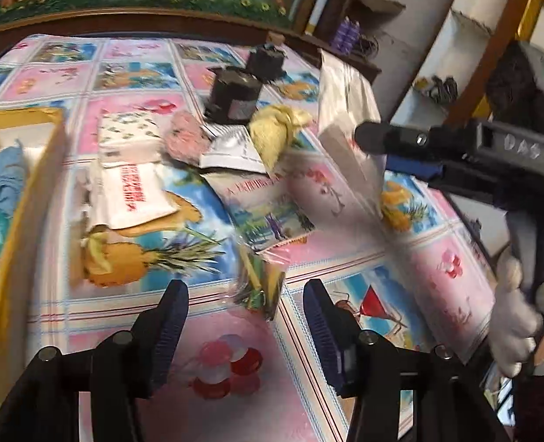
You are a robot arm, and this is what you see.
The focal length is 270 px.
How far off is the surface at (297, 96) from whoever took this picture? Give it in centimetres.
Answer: 45.7 centimetres
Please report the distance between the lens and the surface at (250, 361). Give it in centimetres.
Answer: 14.9 centimetres
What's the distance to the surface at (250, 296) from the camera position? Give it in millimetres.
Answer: 178 millimetres
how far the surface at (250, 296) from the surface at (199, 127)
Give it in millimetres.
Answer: 155 millimetres
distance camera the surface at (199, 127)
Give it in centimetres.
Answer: 22.9 centimetres
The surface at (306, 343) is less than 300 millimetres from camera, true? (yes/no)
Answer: yes
